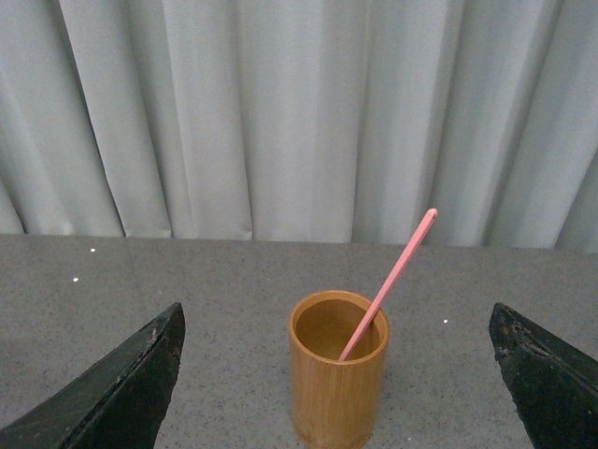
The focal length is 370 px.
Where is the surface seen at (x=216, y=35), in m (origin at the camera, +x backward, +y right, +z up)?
(-0.472, -0.106, 0.248)

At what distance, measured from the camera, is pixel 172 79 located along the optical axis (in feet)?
1.700

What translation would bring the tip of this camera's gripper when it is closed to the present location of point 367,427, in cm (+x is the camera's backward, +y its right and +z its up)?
(-23.2, 5.3, -15.6)

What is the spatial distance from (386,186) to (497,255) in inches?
8.45

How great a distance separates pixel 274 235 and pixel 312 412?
14.79 inches

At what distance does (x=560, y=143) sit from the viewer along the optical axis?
0.560 m

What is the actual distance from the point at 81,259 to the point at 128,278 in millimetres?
103

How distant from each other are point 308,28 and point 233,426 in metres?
0.467

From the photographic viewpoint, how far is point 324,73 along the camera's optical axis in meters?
0.494

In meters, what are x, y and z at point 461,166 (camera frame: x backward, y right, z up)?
(-0.607, 0.265, 0.102)

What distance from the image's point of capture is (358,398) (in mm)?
298

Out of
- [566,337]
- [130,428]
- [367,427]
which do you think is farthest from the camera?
[566,337]

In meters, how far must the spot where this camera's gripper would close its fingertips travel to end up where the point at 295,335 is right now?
0.216

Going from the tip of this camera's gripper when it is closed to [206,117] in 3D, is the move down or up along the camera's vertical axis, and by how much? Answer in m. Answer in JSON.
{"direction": "up", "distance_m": 0.179}

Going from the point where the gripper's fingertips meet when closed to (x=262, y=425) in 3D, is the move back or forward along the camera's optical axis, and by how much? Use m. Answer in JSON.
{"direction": "forward", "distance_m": 0.260}

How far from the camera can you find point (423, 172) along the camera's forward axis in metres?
0.580

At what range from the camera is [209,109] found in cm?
51.6

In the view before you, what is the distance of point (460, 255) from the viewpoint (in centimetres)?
60.7

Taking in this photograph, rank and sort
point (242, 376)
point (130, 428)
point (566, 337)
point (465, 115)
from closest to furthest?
point (130, 428)
point (242, 376)
point (566, 337)
point (465, 115)

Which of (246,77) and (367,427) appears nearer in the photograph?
(367,427)

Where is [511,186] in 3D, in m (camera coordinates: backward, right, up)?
(-0.642, 0.369, 0.074)

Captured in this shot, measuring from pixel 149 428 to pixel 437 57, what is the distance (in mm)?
540

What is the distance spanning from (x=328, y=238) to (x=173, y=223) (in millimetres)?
272

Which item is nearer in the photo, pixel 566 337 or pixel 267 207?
pixel 566 337

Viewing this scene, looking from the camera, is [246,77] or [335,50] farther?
[246,77]

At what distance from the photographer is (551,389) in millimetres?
78

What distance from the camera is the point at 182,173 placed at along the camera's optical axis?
1.963 feet
